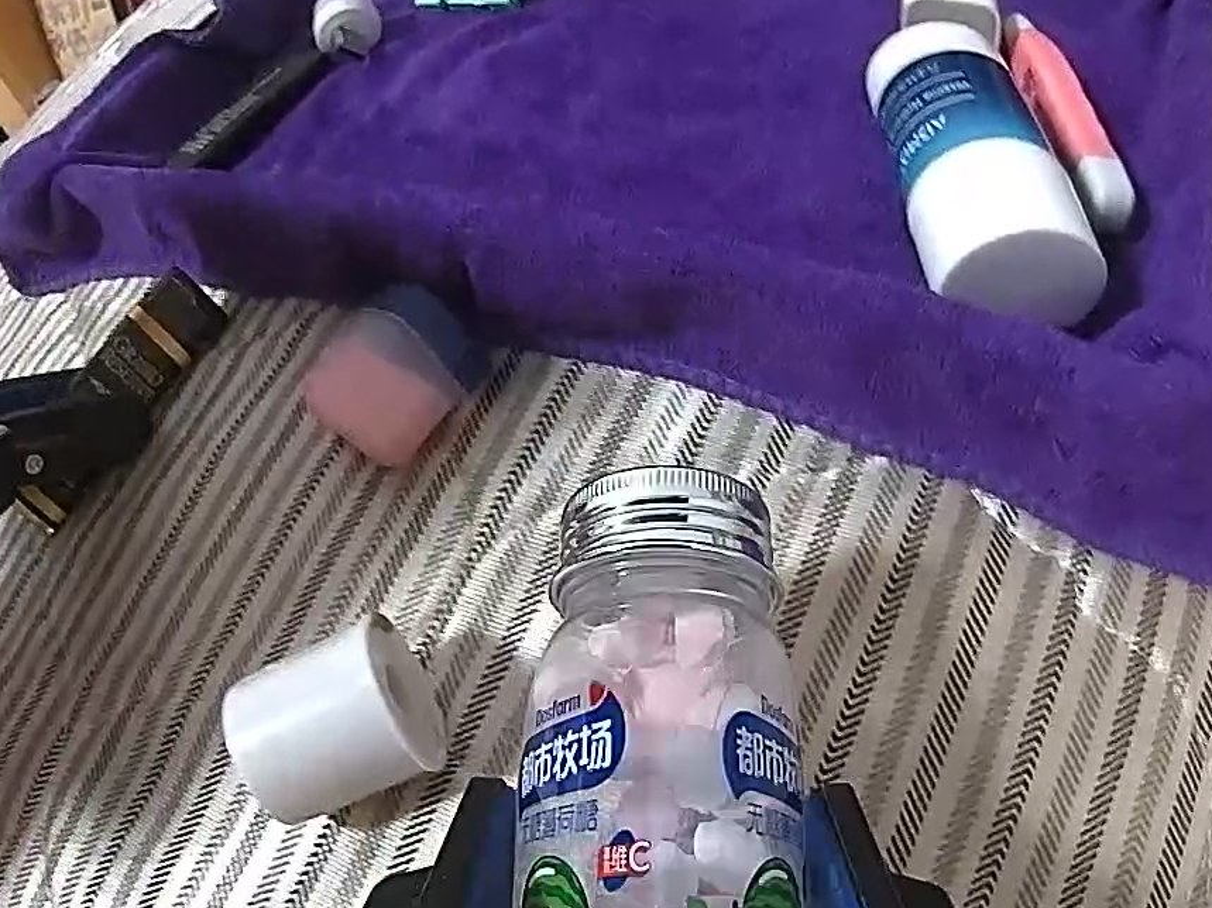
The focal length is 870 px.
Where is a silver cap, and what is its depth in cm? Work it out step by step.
Position in the image: (631, 512)
Edges: (560, 541), (769, 530)
Size in the image = sqrt((769 - 560)**2 + (541 - 530)**2) = 209 px
Actual size ~ 2.9 cm
Distance = focal length * actual size / size in the image = 870 * 2.9 / 209 = 12.1 cm
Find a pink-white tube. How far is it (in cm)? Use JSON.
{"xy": [1047, 79], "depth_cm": 17.9}
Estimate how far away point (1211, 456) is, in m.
0.124
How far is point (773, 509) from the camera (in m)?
0.163
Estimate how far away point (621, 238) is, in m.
0.148
